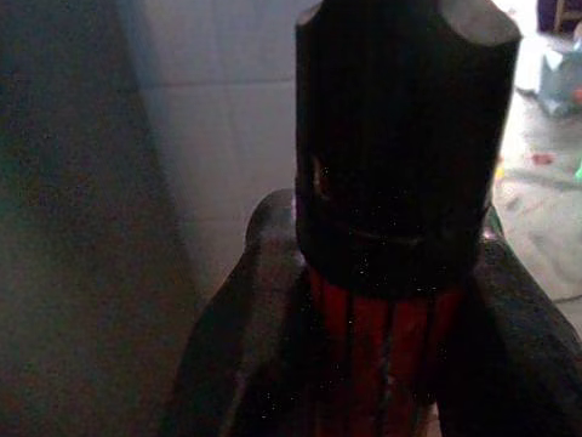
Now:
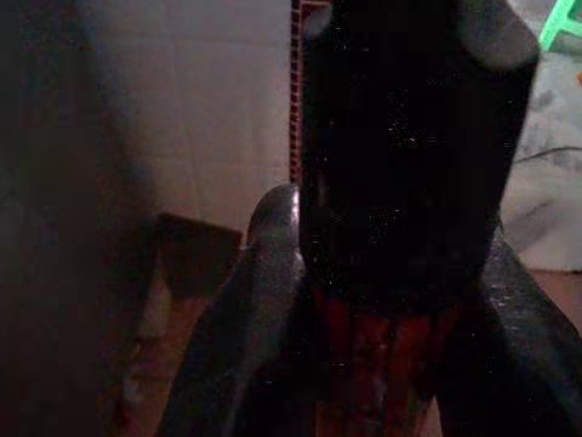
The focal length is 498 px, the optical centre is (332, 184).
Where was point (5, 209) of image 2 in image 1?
[121, 398]
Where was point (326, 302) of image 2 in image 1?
on the gripper
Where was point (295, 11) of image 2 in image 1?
hidden
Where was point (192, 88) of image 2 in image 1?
hidden
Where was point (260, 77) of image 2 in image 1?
hidden
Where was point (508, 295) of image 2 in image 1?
on the gripper
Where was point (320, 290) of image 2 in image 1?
on the gripper
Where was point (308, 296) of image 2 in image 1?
on the gripper
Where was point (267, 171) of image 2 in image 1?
hidden
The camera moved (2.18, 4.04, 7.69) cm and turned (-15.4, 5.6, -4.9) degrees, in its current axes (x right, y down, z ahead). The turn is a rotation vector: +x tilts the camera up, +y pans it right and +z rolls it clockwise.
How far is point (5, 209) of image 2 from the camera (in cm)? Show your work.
Match in image 1: (121, 398)
Lens distortion: small
Without the rotation = (121, 398) rotated by (15.4, -5.6, 4.9) degrees = (67, 239)
Disparity in x = 67 - 5 = 62 px
Pixels from centre = 67 - 332 = -265 px
Depth = (focal length × move right - pixels from centre × move ahead) / disparity = (498 × 2.18 - (-265) × 7.69) / 62 = (1085.64 - (-2037.85)) / 62 = 3123.49 / 62 = 50.4 cm
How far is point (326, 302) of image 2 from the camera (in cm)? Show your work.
Match in image 1: it moves with the camera, so can't triangulate
Depth by eye ≈ 6.3 cm
